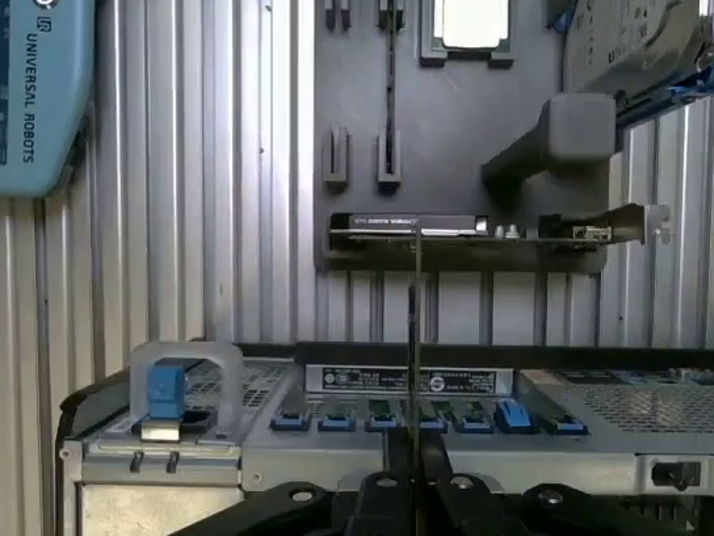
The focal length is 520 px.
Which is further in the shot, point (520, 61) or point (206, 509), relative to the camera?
point (520, 61)

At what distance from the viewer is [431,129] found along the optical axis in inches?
14.13

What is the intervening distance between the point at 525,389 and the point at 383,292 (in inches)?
4.60

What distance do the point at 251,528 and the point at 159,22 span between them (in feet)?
1.235

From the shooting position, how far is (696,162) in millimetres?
369

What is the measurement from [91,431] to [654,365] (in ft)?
1.136

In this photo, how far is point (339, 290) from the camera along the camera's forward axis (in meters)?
0.372

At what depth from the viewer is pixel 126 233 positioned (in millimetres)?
373

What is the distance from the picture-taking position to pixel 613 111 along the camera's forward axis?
22.1 cm

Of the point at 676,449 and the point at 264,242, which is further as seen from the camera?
the point at 264,242

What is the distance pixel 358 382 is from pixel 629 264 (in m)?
0.214

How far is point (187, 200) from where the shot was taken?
37.1cm

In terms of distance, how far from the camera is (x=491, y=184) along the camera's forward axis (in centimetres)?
35.9

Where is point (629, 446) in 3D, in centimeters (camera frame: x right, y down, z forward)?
(11.3, 7.4, 20.7)

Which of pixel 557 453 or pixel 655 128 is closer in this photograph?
pixel 557 453

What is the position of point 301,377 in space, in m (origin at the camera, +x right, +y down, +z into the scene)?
(-0.037, 0.073, 0.342)

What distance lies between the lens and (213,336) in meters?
0.372

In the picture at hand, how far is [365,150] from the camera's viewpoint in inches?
14.14

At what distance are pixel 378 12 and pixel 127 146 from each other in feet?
0.648

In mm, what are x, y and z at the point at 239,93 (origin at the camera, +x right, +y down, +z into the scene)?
(-83, -123, 370)

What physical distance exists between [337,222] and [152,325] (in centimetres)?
17.0
